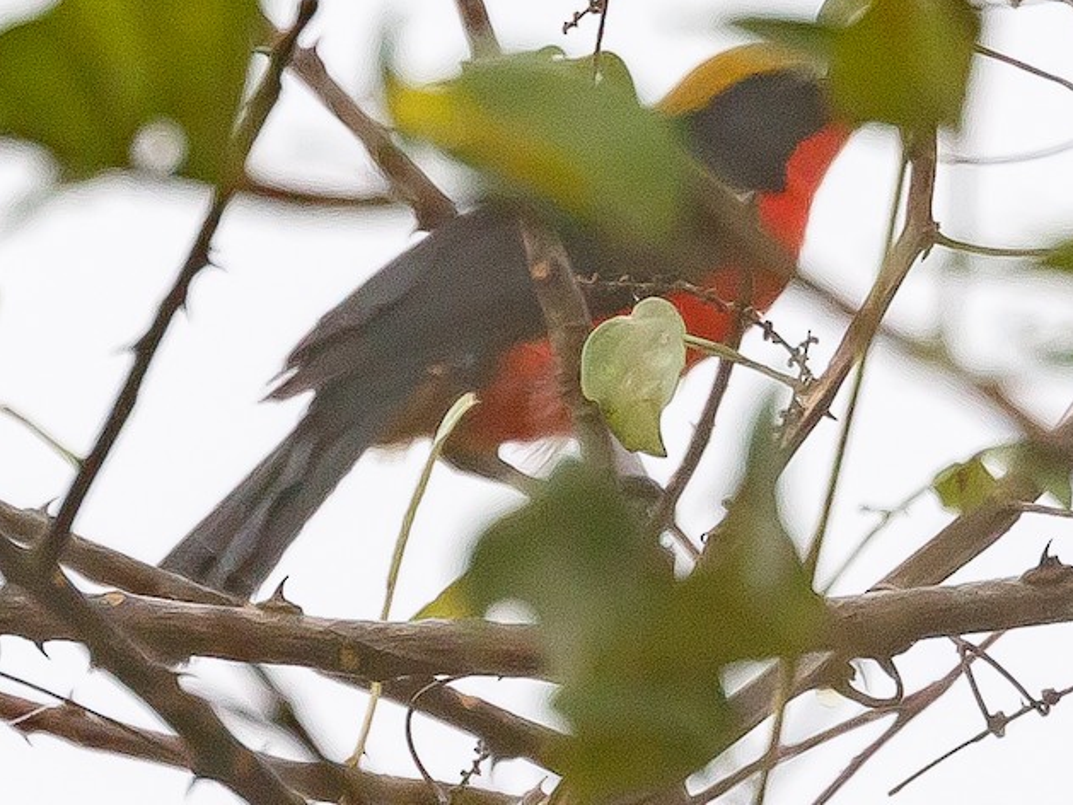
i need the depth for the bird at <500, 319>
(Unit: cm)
74.9 centimetres

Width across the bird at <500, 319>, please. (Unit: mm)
60 millimetres

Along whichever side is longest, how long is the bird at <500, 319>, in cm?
20.0 centimetres

